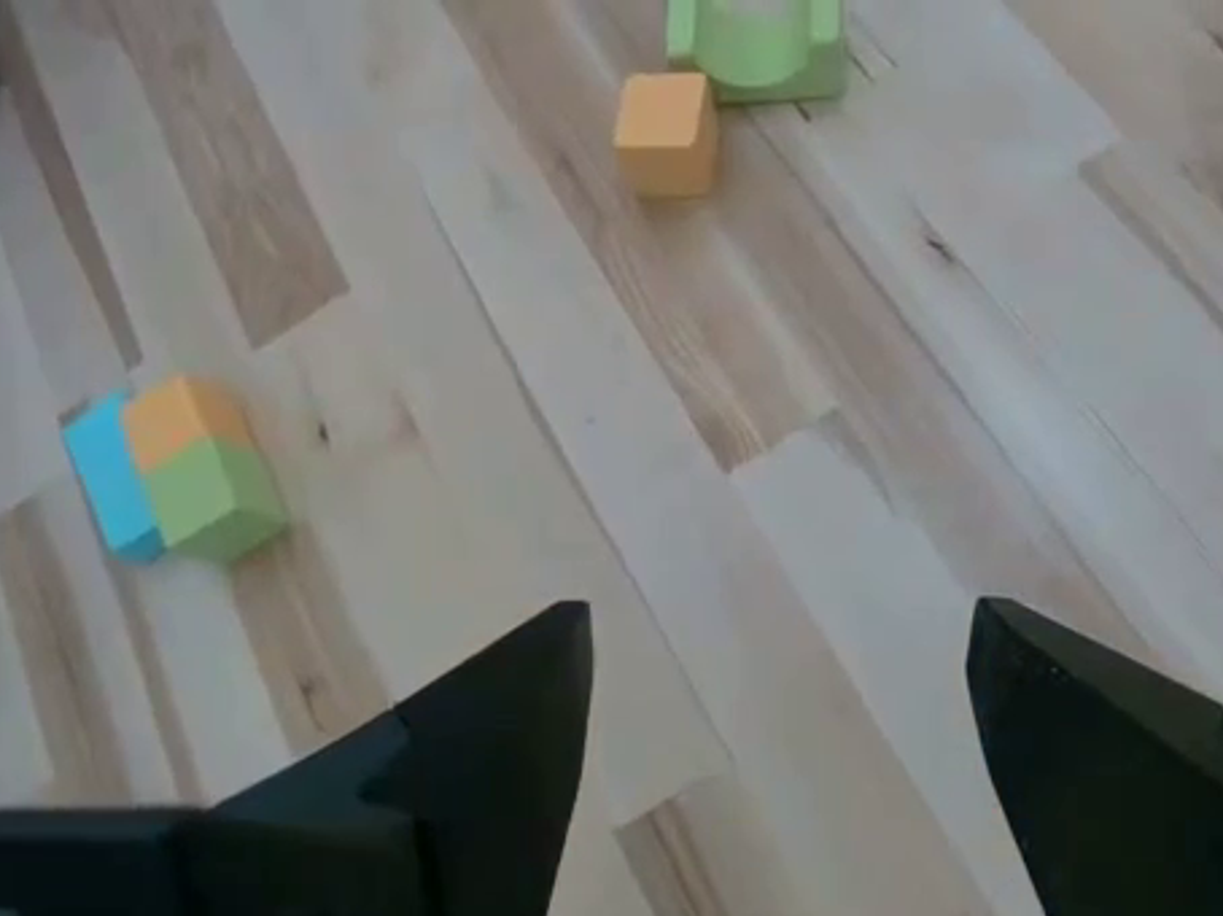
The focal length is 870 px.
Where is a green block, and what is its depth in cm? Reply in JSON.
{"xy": [752, 41], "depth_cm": 31.4}
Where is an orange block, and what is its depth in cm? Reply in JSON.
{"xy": [666, 133], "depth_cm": 29.4}
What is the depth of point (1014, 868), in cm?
24.5
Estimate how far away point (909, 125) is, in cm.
31.0
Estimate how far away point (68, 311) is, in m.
0.37
